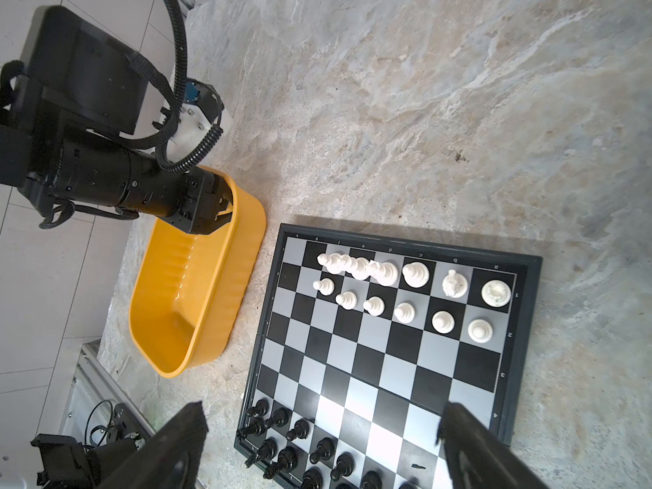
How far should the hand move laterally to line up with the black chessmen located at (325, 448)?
7 mm to the right, roughly.
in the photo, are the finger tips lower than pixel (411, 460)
No.
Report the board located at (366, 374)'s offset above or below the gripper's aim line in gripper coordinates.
The gripper's vertical error to the board located at (366, 374), expressed in its own frame, is 112 mm down.
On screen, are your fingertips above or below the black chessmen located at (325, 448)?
The fingertips appear above the black chessmen located at (325, 448) in the picture.
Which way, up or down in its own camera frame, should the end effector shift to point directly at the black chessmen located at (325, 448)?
Shift down.
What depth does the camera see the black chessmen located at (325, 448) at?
Approximately 259 mm.
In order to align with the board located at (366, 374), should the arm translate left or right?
The answer is right.
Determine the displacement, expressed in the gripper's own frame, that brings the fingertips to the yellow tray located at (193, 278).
You'd move 197 mm to the left, 133 mm down and 321 mm forward.
